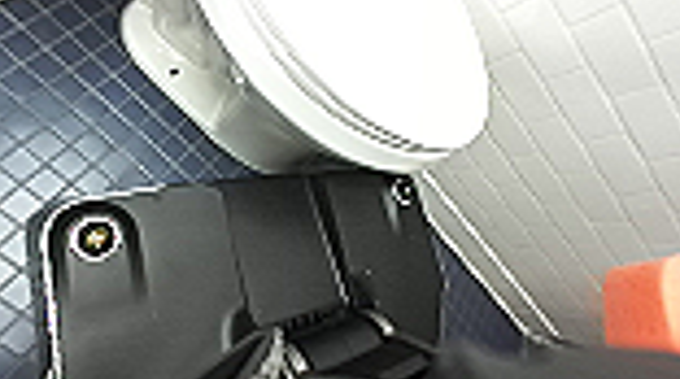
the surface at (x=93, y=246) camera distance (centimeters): 46.1
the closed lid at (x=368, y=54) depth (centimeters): 54.6
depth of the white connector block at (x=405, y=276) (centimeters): Not found.
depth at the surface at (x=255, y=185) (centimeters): 67.2
